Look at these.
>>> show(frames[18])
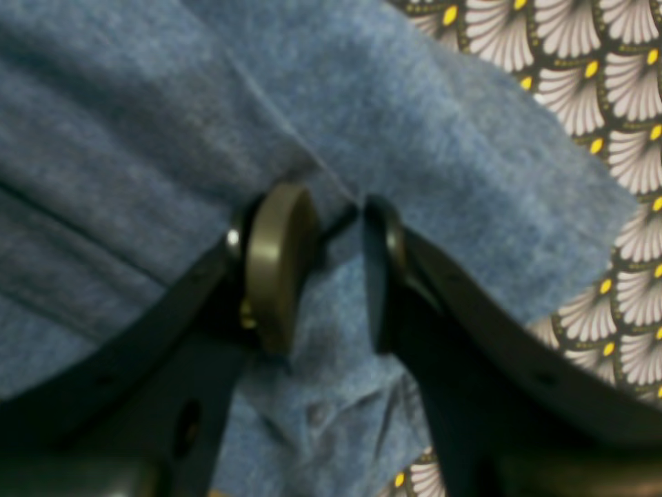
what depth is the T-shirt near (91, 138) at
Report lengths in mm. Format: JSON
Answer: {"estimate_mm": 110}
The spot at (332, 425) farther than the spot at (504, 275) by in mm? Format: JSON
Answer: {"estimate_mm": 36}
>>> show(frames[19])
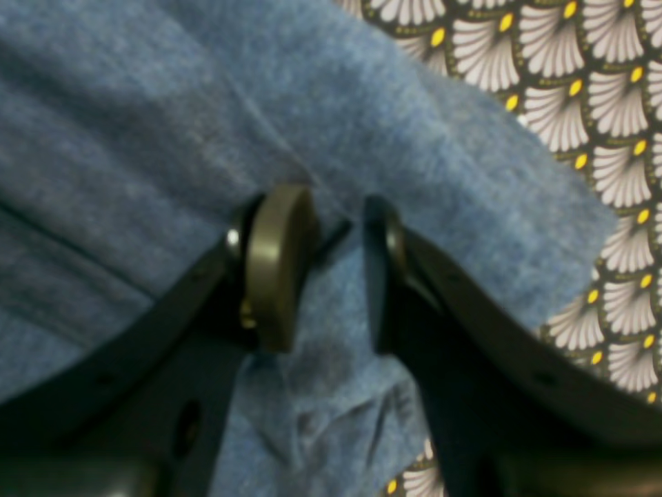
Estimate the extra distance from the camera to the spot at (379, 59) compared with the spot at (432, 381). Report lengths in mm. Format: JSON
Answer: {"estimate_mm": 21}
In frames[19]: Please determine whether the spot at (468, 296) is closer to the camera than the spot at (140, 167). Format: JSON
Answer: {"estimate": true}
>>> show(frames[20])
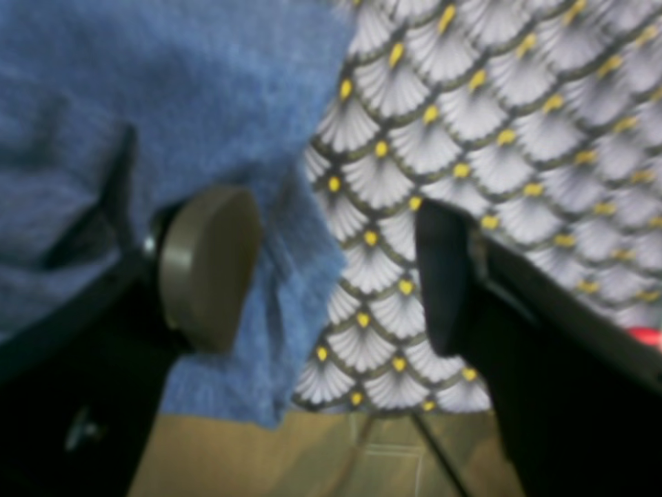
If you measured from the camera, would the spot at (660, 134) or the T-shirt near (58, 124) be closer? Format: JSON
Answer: {"estimate": "T-shirt near (58, 124)"}
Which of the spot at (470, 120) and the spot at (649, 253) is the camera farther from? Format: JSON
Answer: {"estimate": "spot at (649, 253)"}
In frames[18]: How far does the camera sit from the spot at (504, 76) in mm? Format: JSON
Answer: {"estimate_mm": 105}
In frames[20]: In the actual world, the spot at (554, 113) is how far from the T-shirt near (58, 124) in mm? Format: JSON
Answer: {"estimate_mm": 200}
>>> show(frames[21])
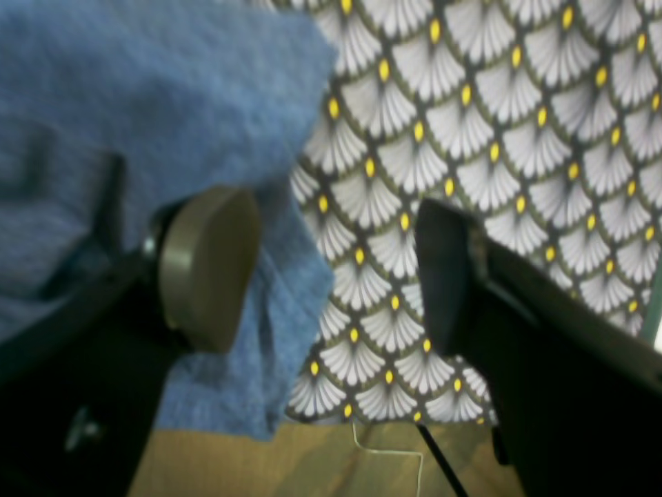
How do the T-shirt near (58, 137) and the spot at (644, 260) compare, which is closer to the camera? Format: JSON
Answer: {"estimate": "T-shirt near (58, 137)"}
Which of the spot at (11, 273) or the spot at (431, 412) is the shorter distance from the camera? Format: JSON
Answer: {"estimate": "spot at (11, 273)"}
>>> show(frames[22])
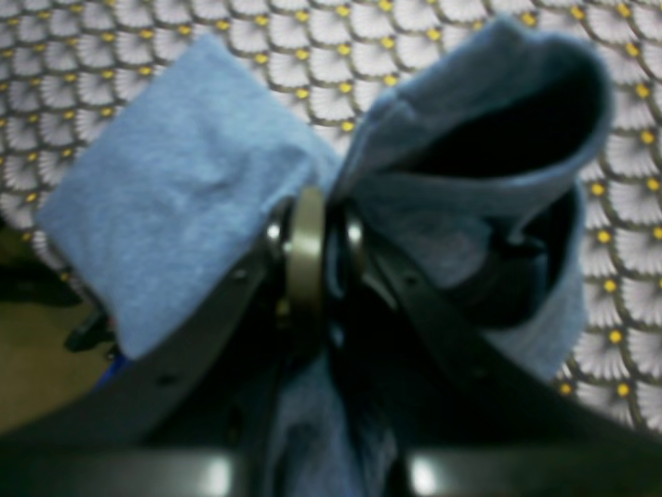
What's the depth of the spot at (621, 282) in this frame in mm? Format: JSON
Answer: {"estimate_mm": 205}
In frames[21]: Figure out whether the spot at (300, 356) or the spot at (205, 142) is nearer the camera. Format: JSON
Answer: {"estimate": "spot at (205, 142)"}
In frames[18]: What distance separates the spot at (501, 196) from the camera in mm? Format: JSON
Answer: {"estimate_mm": 100}
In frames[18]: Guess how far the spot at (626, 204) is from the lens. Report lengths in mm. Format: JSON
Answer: {"estimate_mm": 109}
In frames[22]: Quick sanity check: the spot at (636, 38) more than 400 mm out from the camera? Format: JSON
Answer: {"estimate": false}
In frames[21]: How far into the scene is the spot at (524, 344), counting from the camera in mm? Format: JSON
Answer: {"estimate_mm": 71}
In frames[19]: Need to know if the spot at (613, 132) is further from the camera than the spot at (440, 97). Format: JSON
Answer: {"estimate": true}
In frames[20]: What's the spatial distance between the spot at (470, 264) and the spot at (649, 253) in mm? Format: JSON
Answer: {"estimate_mm": 182}
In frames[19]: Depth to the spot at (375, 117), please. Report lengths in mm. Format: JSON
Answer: {"estimate_mm": 105}
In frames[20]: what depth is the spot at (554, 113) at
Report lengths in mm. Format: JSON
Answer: {"estimate_mm": 174}
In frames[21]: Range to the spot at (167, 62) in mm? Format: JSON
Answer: {"estimate_mm": 108}
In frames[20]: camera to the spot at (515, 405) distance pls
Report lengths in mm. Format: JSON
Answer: {"estimate_mm": 76}
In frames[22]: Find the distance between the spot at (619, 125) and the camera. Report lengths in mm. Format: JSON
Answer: {"estimate_mm": 214}
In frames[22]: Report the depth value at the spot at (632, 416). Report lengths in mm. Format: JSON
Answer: {"estimate_mm": 196}
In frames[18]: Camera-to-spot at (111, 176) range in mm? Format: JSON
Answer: {"estimate_mm": 111}
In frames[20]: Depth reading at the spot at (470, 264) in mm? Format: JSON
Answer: {"estimate_mm": 80}
